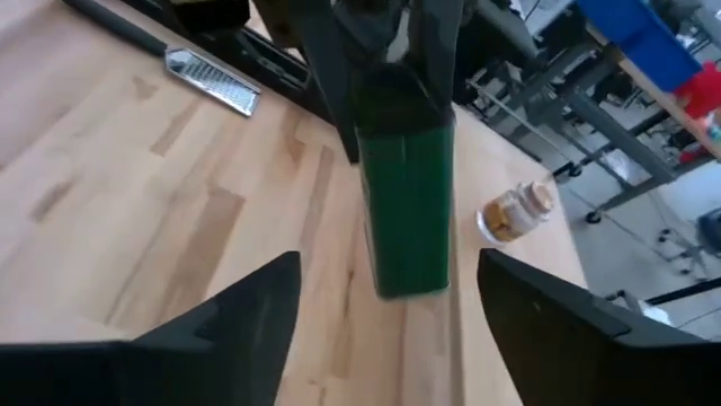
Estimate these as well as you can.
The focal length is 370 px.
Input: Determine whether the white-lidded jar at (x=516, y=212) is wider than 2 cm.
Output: Yep.
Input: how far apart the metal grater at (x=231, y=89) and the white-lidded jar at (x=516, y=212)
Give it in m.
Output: Approx. 0.364 m.
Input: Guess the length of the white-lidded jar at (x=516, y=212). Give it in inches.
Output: Approx. 2.7 in.
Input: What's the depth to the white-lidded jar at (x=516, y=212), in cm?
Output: Approx. 31.8 cm.
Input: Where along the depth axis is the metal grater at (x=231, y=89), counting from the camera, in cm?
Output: Approx. 46.3 cm.
